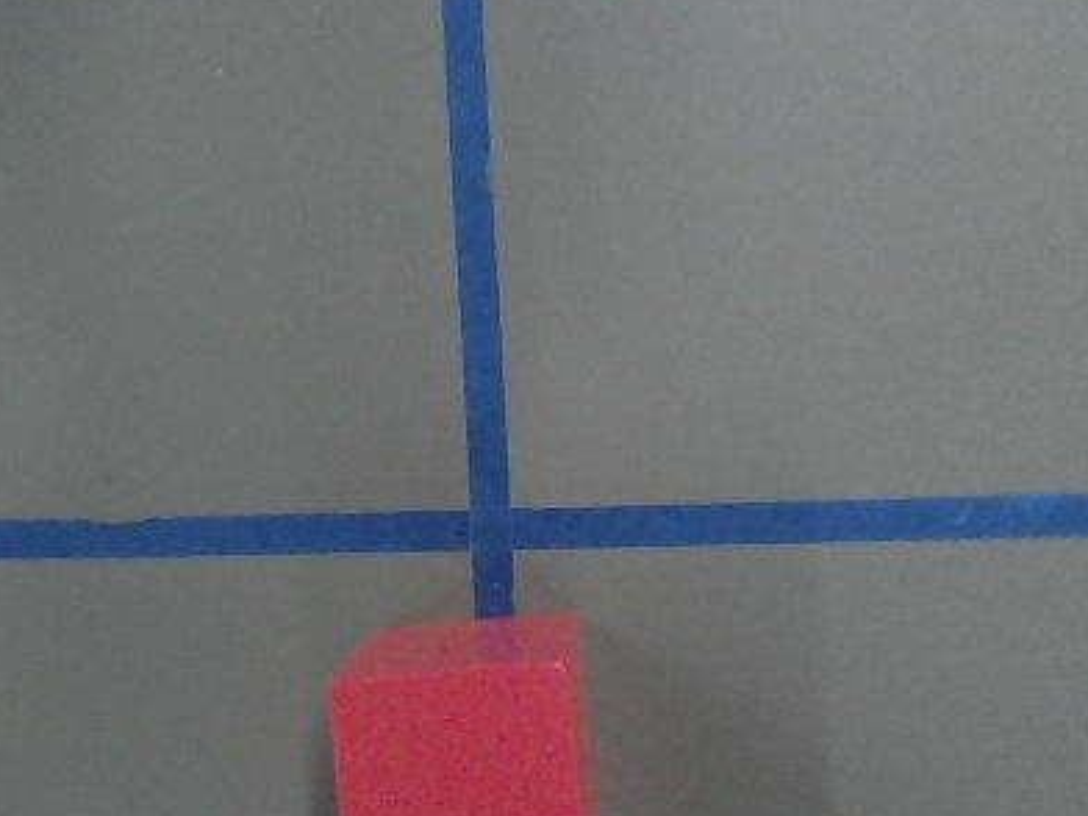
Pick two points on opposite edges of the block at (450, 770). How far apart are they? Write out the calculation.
Physical size ~ 5.3 cm
Edge pixels: (339, 780), (588, 759)
Apparent size = sqrt((588 - 339)**2 + (780 - 759)**2) = 250 px
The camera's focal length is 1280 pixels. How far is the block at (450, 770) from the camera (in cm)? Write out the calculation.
Distance = focal length * physical size / apparent size = 1280 * 5.3 / 250 = 27.1 cm
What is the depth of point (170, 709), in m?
0.33
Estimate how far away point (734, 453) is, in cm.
31.2
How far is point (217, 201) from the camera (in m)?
0.33
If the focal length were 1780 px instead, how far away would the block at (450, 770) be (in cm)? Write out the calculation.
Distance = focal length * physical size / apparent size = 1780 * 5.3 / 250 = 37.7 cm
